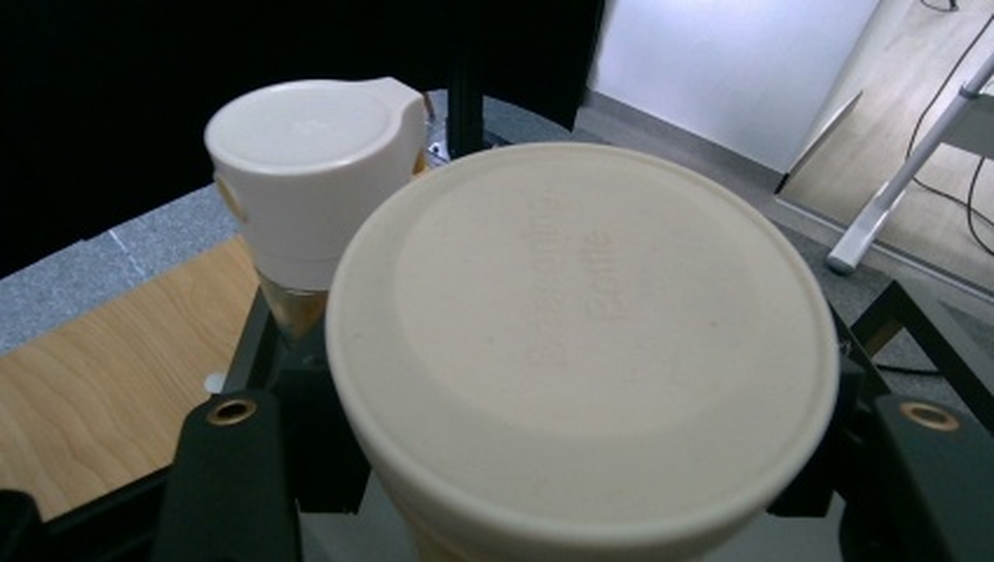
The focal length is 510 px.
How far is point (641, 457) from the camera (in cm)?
5.9
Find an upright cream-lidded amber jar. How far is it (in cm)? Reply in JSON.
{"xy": [584, 340], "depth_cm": 6.9}
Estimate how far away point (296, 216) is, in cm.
13.6
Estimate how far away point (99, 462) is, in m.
0.324
